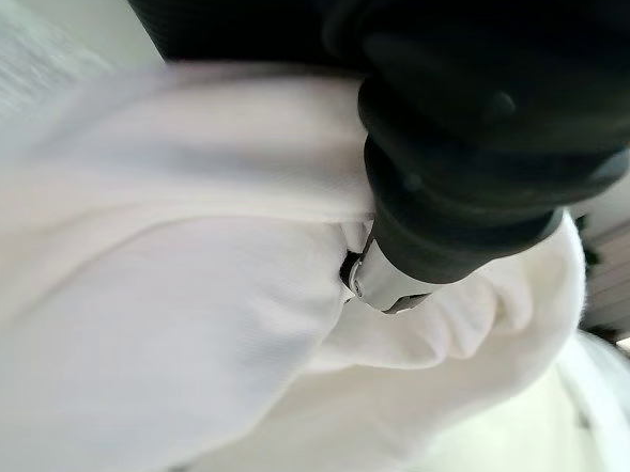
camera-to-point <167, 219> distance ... 9.6 cm.
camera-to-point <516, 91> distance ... 4.4 cm.
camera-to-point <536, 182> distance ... 5.1 cm.
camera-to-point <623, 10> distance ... 3.9 cm.
